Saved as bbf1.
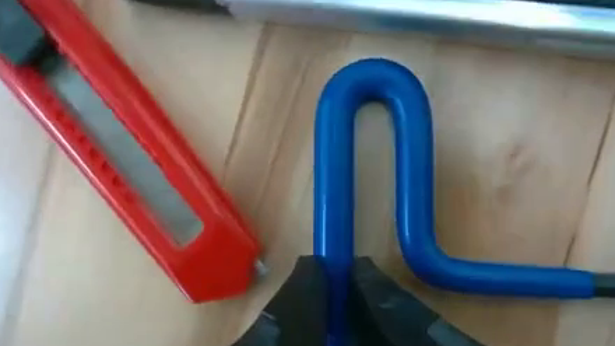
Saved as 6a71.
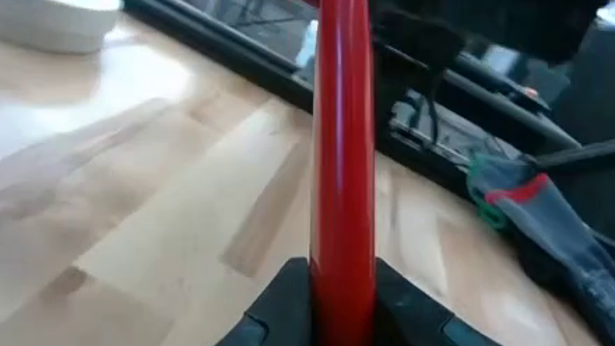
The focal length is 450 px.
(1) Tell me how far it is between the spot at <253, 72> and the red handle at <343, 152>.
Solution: Around 39.0 cm
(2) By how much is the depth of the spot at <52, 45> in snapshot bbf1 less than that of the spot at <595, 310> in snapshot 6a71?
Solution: 21.3 cm
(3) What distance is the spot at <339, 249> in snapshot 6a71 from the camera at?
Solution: Around 8.1 cm
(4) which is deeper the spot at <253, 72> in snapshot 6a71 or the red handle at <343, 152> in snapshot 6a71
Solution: The spot at <253, 72> in snapshot 6a71
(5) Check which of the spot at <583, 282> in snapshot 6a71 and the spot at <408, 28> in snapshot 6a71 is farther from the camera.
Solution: The spot at <408, 28> in snapshot 6a71
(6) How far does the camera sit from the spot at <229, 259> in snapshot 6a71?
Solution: Around 20.6 cm
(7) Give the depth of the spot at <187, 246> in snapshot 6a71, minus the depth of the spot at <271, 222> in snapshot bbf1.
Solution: 8.7 cm
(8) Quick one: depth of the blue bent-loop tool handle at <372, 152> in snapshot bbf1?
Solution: Around 10.8 cm
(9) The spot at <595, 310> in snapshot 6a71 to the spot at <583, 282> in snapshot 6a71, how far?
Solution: Around 2.5 cm
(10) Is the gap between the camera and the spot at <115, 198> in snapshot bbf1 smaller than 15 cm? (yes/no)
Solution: Yes
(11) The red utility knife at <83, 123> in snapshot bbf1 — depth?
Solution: Around 12.0 cm
